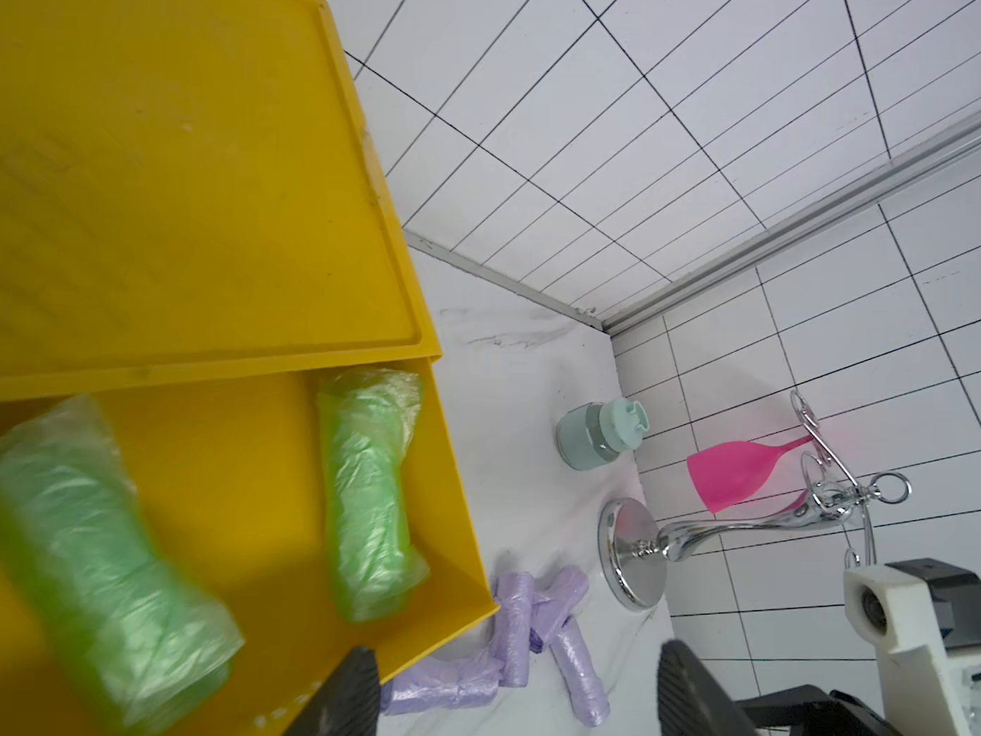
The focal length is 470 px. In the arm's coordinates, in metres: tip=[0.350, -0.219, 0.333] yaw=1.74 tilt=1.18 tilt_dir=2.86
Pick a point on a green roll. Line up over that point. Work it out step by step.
Green roll: at (144, 639)
Spot straight below the gripper: (224, 670)
Gap right in the picture ≈ -0.036 m
Gap up in the picture ≈ 0.008 m
Picture right, in the arm's axes = (cos(yaw), sin(yaw)) = (cos(1.74), sin(1.74)) = (-0.168, 0.986)
Picture up, in the arm's axes = (-sin(yaw), cos(yaw)) = (-0.986, -0.168)
Move = gap right × picture right + gap up × picture up = -0.036 × (-0.168, 0.986) + 0.008 × (-0.986, -0.168) = (-0.002, -0.037) m
Target = tip + move = (0.350, -0.219) + (-0.002, -0.037) = (0.348, -0.256) m
Length of the move = √((-0.002)² + (-0.037)²) = 0.037 m
Lined up to begin with (within 0.02 m)? 0.037 ≥ 0.02, so no
